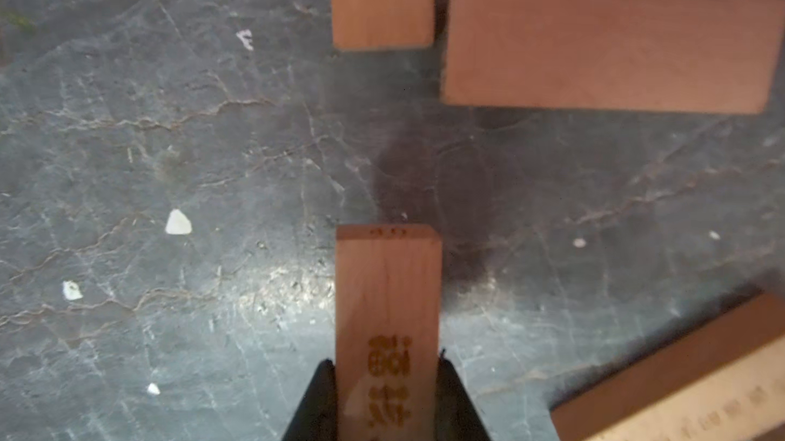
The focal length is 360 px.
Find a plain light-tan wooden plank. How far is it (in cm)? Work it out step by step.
Location: (680, 53)
Opposite edges: (447, 45), (778, 54)
Size in pixels = √((778 - 447)² + (54 - 45)²) = 331 px
True size ≈ 7.6 cm
Depth = focal length · true size / size in pixels = 360 · 7.6 / 331 = 8.3 cm
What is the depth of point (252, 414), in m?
0.134
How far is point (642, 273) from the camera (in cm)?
11.3
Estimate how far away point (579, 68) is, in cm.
8.7
